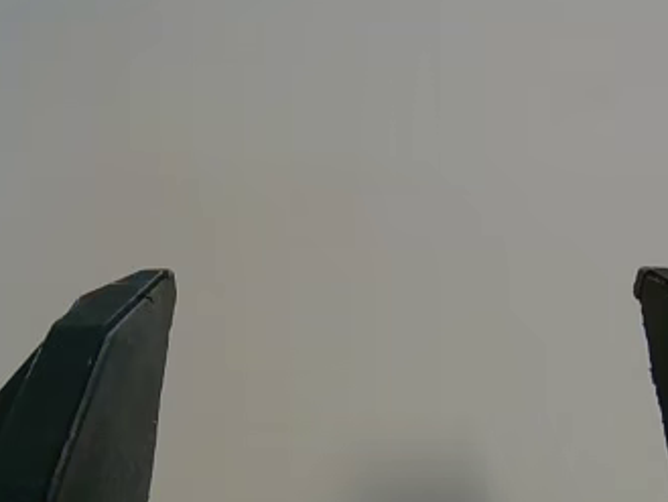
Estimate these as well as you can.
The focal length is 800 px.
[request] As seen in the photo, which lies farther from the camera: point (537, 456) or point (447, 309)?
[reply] point (447, 309)
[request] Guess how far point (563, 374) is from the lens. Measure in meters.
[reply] 0.201
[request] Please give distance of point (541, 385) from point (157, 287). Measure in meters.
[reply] 0.115
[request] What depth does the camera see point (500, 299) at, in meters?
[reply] 0.223
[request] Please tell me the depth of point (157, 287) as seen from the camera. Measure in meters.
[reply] 0.120
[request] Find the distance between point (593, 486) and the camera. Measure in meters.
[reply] 0.177
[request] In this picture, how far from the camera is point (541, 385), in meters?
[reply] 0.199
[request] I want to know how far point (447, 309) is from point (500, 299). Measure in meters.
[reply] 0.015
